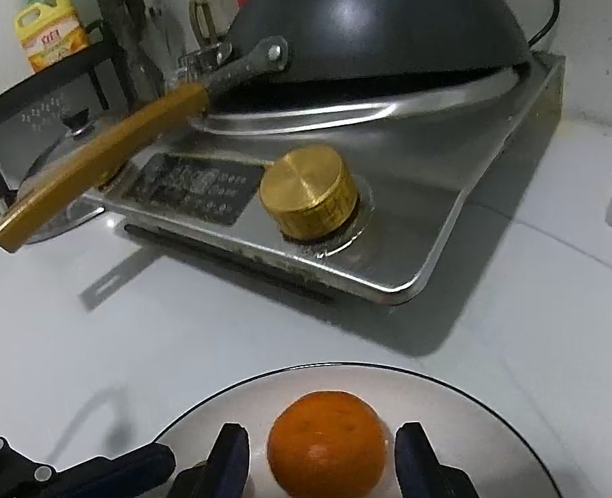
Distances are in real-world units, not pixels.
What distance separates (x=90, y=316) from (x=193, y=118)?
17.2 cm

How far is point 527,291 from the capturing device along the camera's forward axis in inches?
8.39

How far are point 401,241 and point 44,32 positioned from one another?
0.933 meters

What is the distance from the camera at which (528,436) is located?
0.480 feet

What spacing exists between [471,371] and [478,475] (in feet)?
0.217

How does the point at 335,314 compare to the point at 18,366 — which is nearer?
the point at 335,314

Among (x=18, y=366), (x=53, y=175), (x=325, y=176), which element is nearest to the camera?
(x=325, y=176)

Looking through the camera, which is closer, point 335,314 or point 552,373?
point 552,373

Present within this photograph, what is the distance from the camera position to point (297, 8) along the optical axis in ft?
0.915

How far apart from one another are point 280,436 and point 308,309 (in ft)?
0.371

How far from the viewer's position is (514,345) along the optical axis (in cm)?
18.7

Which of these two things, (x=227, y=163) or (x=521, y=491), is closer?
(x=521, y=491)

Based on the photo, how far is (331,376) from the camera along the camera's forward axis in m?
0.161

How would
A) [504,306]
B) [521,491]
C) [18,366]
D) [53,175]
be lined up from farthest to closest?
[18,366], [53,175], [504,306], [521,491]

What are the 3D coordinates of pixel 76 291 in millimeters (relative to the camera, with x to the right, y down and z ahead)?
(-203, 29, 320)

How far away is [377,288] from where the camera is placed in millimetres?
152

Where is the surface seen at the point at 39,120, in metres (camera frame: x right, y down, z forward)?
(-0.673, -0.362, 0.852)

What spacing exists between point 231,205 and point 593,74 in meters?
0.455

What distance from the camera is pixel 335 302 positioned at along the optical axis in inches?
9.36

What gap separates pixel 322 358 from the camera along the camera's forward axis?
8.18 inches

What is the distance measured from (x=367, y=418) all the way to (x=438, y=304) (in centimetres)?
10.8

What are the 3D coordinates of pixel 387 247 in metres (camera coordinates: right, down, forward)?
(0.032, -0.001, 0.161)

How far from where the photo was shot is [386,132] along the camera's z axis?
0.227 meters
